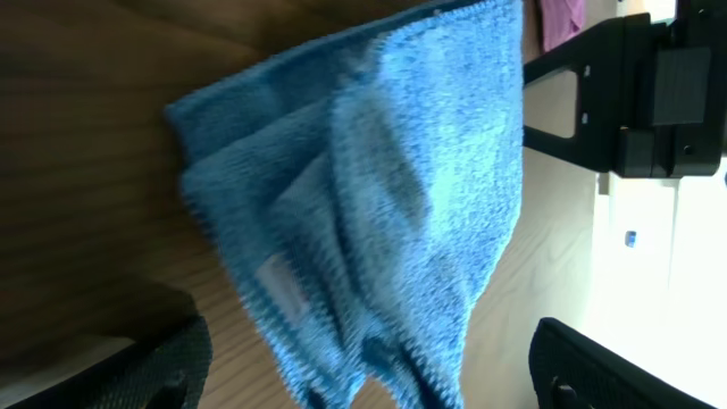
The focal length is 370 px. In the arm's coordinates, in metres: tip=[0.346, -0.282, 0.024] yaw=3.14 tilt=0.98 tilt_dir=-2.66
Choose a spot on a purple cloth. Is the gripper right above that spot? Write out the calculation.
Purple cloth: at (557, 28)
Where the gripper would land: (338, 327)
Error right in the picture ≈ 0.374 m
Error up in the picture ≈ 0.209 m
Picture right, in the arm's axes = (cos(yaw), sin(yaw)) = (cos(3.14), sin(3.14)) = (-1.000, 0.002)
Picture up, in the arm's axes = (-sin(yaw), cos(yaw)) = (-0.002, -1.000)
Move = error right * picture right + error up * picture up = 0.374 * (-1.000, 0.002) + 0.209 * (-0.002, -1.000) = (-0.374, -0.208) m
Target = tip + move = (0.346, -0.282) + (-0.374, -0.208) = (-0.028, -0.490) m
Length of the move = sqrt((-0.374)^2 + (-0.208)^2) = 0.428 m
Lined up (within 0.02 m)? 0.428 >= 0.02, so no
